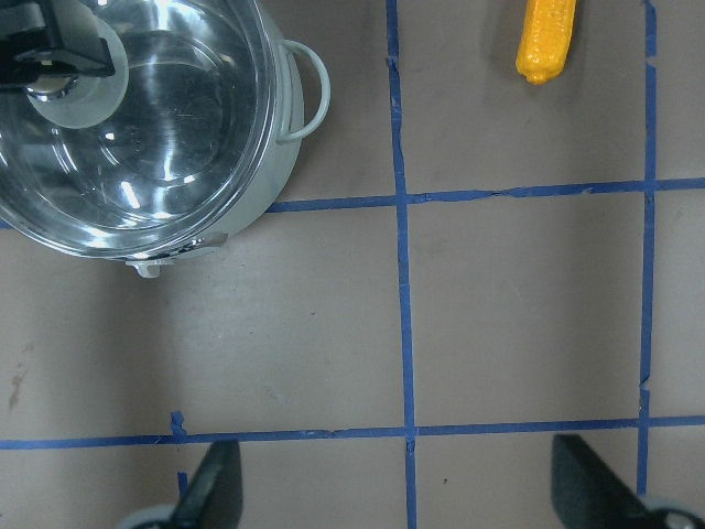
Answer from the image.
In this photo, of point (141, 173) and point (304, 460), the more distant one is point (304, 460).
Point (502, 129) is at a depth of 48 cm.
The depth of point (566, 386) is 51 cm.
Measured point to point, point (171, 292) and point (304, 460) are 22 cm apart.
Judging by eye, point (171, 292) is 52 cm from the camera.
